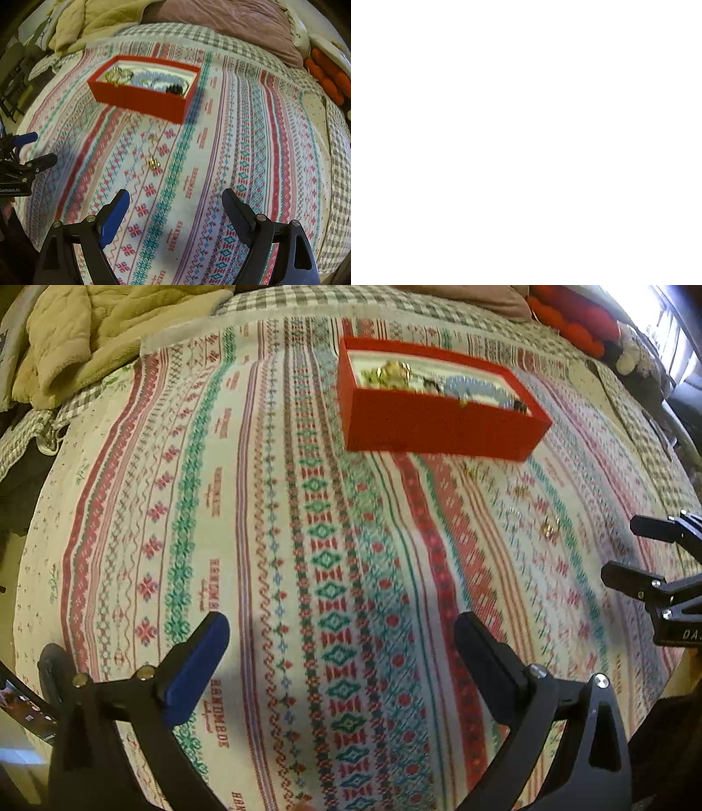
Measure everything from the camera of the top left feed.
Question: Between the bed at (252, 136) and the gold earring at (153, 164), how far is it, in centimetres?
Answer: approx. 16.7 cm

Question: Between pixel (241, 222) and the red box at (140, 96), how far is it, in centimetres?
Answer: approx. 18.8 cm

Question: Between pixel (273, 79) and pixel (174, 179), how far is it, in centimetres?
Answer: approx. 38.4 cm

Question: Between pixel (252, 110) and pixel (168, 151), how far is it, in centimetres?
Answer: approx. 18.4 cm

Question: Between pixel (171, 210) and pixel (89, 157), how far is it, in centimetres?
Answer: approx. 14.4 cm

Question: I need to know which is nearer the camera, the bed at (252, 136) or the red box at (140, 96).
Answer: the red box

